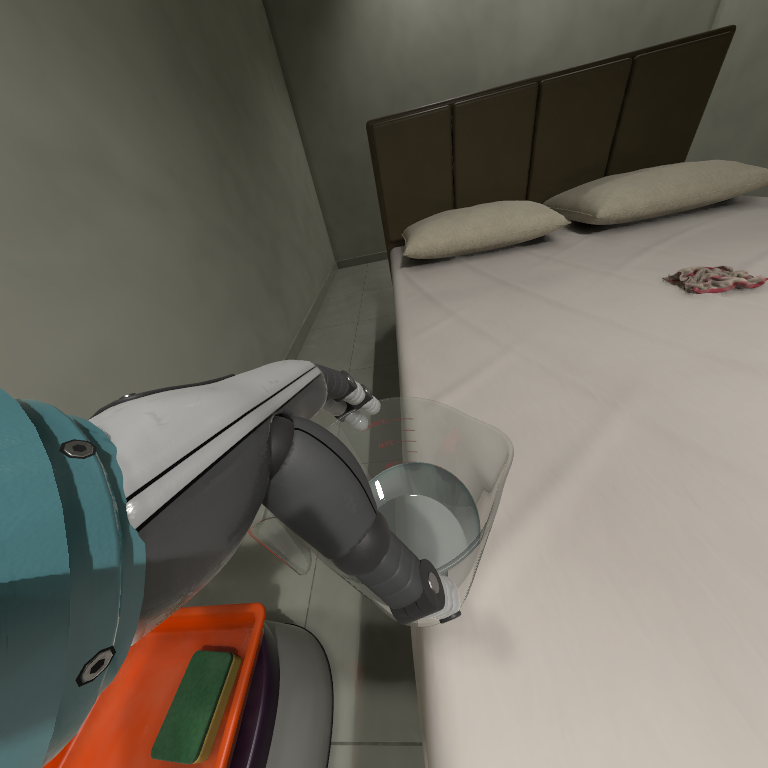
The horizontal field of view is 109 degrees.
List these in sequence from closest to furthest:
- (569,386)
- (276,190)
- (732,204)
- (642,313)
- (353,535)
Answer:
(353,535) → (569,386) → (642,313) → (732,204) → (276,190)

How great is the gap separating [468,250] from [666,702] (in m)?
1.184

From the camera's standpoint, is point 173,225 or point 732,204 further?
point 732,204

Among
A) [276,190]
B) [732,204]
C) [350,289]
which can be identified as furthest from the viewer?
[350,289]

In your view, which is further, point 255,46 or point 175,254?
point 255,46

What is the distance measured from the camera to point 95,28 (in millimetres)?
725

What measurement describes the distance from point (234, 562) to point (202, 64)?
1971 millimetres

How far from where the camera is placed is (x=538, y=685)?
0.215m

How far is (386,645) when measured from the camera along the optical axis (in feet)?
1.913

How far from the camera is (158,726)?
37.0 cm

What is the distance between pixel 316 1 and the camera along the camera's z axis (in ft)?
6.584

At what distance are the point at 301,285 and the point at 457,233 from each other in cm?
126.9

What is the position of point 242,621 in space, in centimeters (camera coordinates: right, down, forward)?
(-22.4, 37.6, 42.7)

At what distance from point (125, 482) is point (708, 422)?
0.571 meters

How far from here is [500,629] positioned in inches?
9.58

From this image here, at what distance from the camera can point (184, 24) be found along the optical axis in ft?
3.576

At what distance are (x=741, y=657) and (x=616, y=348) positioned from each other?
0.440m

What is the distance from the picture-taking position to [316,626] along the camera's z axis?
2.069ft

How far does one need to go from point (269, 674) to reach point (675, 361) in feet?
2.654

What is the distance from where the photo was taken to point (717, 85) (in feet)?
6.883

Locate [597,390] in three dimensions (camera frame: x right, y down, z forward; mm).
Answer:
(341, 10, 431)

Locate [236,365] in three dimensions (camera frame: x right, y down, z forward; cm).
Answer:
(-60.1, -7.5, 110.0)

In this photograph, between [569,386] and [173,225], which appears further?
[173,225]
